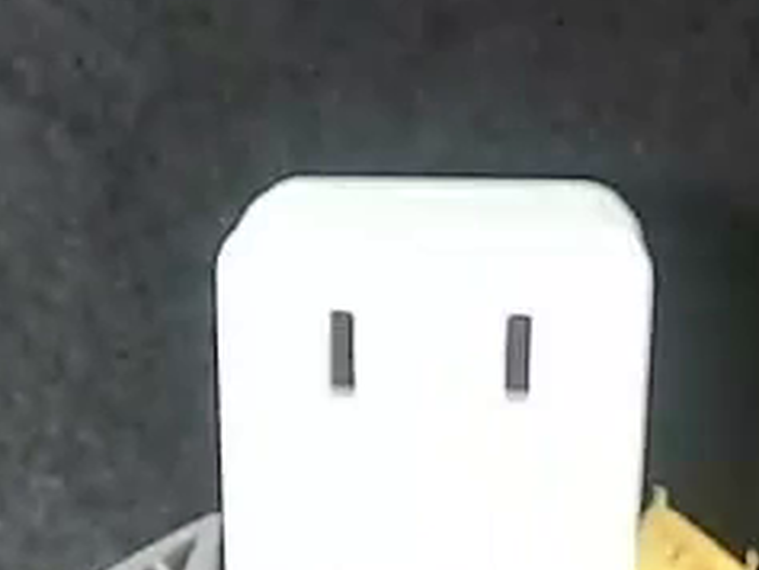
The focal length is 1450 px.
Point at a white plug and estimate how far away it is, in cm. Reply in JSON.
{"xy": [430, 344], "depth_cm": 10.4}
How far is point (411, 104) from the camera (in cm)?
11.9
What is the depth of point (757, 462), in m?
0.12
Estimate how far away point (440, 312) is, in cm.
10.3
